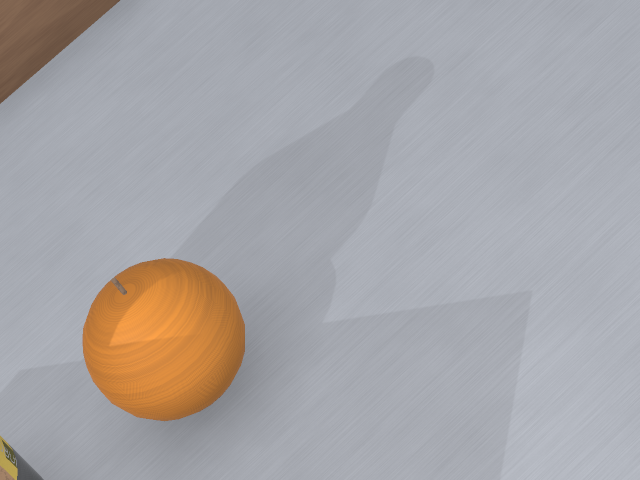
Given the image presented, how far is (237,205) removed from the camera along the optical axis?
0.978 m

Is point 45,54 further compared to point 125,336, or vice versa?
point 45,54

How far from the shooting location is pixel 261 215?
963 mm

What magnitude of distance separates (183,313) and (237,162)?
0.181m

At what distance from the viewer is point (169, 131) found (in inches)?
41.55

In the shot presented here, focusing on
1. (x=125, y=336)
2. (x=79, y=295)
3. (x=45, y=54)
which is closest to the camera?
(x=125, y=336)

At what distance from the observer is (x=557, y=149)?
88.7 cm

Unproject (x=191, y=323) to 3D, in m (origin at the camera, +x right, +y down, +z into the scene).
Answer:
(-0.059, 0.039, 0.841)

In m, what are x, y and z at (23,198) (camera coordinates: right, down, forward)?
(-0.176, -0.025, 1.082)

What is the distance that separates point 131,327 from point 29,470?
0.307 ft

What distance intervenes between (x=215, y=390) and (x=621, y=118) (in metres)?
0.235

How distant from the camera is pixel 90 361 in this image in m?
0.857

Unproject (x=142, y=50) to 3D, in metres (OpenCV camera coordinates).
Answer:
(-0.110, -0.118, 1.128)

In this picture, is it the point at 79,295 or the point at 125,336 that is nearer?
the point at 125,336

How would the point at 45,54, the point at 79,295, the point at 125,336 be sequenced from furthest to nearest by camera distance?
the point at 45,54 → the point at 79,295 → the point at 125,336

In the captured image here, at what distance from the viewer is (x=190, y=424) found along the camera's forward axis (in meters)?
0.882

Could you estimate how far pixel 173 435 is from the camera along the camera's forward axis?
882 millimetres

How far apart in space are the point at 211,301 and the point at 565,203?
0.173 metres

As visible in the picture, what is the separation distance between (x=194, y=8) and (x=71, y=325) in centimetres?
25.0

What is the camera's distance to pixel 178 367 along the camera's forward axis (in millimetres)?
839

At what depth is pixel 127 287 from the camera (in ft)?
2.803

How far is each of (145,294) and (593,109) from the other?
23.8cm
